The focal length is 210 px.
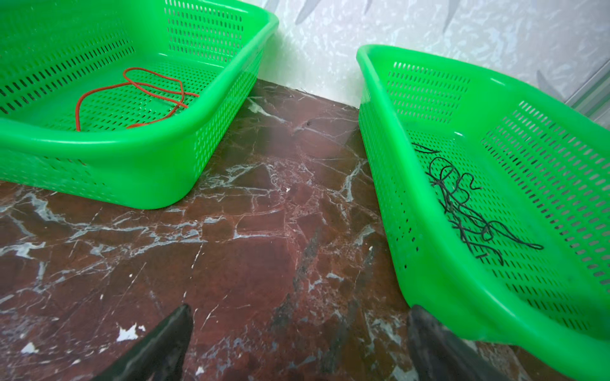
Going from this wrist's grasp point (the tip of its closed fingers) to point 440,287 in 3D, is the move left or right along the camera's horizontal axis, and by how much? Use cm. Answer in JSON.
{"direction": "right", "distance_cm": 8.5}

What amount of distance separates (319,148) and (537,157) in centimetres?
27.9

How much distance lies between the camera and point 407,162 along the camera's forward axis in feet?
0.443

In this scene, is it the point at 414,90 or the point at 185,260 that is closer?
the point at 185,260

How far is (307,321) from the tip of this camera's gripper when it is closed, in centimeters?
7.5

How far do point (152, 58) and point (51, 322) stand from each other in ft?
1.293

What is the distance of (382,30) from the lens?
0.354m

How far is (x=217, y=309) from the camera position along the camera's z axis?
6.04 inches

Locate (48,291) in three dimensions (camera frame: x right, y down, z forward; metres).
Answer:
(-0.168, 0.063, 0.144)

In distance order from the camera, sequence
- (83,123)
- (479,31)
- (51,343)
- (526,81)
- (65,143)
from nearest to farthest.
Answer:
(65,143)
(51,343)
(83,123)
(479,31)
(526,81)

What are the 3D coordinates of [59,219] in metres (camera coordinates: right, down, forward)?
(-0.195, 0.021, 0.176)

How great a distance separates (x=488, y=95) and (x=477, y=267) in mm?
368

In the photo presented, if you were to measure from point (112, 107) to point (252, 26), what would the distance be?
0.772 ft

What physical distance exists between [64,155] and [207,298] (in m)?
0.114

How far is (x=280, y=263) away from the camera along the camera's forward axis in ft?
0.602

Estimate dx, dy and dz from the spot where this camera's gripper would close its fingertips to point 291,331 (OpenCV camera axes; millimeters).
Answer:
(-3, 42, 58)

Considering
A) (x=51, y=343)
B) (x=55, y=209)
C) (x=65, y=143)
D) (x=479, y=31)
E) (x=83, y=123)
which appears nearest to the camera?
(x=65, y=143)

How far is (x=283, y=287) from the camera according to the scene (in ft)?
0.560

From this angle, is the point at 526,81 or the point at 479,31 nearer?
the point at 479,31

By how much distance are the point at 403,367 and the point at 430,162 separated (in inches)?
9.59

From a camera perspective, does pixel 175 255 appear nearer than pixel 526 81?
Yes

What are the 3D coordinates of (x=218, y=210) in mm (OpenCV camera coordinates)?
(-76, 17, 207)

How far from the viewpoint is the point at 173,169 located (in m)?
0.163

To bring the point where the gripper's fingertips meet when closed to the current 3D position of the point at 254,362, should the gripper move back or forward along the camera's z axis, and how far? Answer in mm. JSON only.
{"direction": "forward", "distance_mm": 44}

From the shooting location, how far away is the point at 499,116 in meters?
0.329

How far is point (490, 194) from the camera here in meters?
0.283

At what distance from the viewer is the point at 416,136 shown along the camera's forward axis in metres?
0.353
